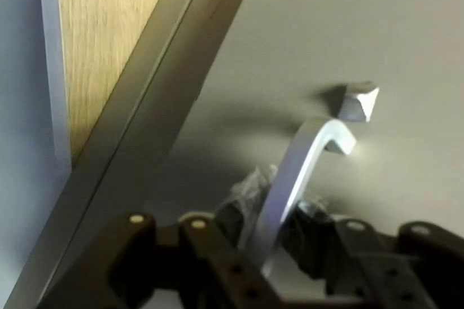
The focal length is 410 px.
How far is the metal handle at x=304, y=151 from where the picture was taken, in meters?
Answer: approx. 0.147 m
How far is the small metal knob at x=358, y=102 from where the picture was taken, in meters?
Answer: approx. 0.180 m
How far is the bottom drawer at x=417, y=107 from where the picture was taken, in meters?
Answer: approx. 0.172 m
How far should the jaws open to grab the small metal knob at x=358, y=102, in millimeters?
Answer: approx. 13 mm
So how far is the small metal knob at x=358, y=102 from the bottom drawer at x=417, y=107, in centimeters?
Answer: approx. 2.3 cm
